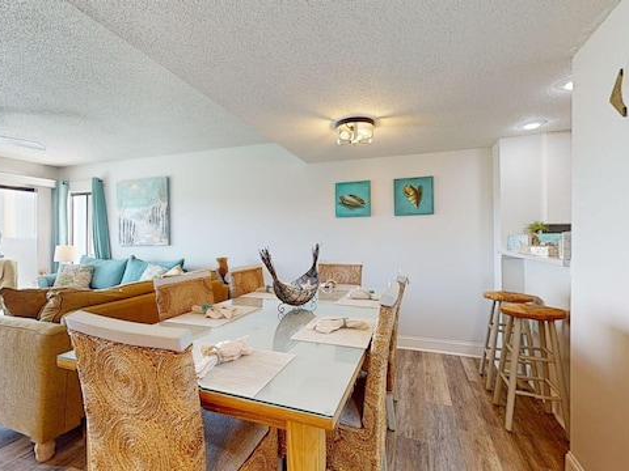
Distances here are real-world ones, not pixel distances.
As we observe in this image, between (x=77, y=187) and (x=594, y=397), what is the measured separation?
21.4ft

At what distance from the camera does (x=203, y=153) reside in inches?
168

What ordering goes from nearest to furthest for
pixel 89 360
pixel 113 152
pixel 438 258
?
pixel 89 360
pixel 438 258
pixel 113 152

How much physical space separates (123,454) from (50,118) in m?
3.52

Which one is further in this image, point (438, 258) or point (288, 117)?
point (438, 258)

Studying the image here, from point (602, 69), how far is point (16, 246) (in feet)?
22.6

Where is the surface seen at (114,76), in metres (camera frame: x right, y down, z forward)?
(-1.51, -1.19, 2.20)

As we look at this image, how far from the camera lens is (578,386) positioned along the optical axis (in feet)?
5.17

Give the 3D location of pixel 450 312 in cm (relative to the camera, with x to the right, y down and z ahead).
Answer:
(143, 82, 336)

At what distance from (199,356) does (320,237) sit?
2688 mm

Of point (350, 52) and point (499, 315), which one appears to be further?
point (499, 315)

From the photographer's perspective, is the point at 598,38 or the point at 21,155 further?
the point at 21,155

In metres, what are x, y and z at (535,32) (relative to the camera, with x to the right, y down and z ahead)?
(0.97, -0.91, 1.42)

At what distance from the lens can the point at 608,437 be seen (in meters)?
1.35

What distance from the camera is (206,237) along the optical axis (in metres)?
4.27

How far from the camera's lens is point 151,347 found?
2.46ft

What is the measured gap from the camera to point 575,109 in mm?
1584

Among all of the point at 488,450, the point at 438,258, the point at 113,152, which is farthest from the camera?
the point at 113,152

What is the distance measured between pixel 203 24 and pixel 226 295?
238 cm

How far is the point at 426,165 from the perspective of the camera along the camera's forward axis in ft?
11.2

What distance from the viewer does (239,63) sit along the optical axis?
1549 millimetres

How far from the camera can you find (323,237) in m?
3.76

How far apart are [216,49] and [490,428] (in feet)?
8.92
